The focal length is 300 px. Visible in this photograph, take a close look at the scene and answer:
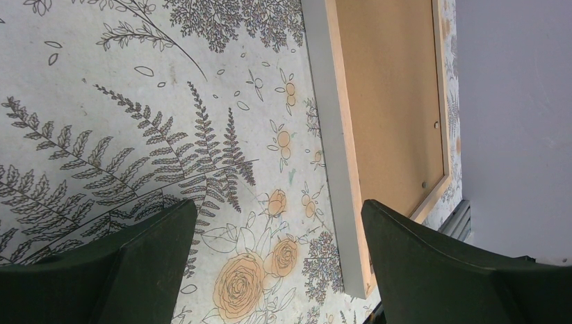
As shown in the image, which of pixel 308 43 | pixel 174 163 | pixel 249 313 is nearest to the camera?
pixel 174 163

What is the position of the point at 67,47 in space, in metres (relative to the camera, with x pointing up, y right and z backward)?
(0.044, -0.083, -0.113)

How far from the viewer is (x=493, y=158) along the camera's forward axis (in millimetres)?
672

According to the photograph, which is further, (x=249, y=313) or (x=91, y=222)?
(x=249, y=313)

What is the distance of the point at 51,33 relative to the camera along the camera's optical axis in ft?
0.358

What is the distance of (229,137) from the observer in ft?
0.564

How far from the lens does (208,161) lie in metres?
0.161

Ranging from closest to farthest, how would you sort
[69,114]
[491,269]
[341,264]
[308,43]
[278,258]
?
[491,269]
[69,114]
[278,258]
[308,43]
[341,264]

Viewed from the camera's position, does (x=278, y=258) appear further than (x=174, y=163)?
Yes

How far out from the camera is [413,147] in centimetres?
38.6

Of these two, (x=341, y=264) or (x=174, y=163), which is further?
(x=341, y=264)

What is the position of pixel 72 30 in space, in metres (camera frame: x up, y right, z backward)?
(0.051, -0.082, -0.114)

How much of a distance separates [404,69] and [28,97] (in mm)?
368

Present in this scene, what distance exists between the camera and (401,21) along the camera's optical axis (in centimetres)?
36.3

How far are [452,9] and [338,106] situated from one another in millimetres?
551

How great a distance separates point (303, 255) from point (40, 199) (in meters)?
0.166

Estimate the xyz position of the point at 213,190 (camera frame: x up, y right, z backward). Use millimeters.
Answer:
(-15, -40, -163)

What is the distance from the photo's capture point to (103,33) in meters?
0.122

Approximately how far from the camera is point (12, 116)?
101mm

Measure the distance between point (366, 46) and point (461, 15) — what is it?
1.690 feet

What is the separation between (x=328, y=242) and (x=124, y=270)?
0.192 m

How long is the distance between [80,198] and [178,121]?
5.5 centimetres

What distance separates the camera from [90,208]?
11.8cm
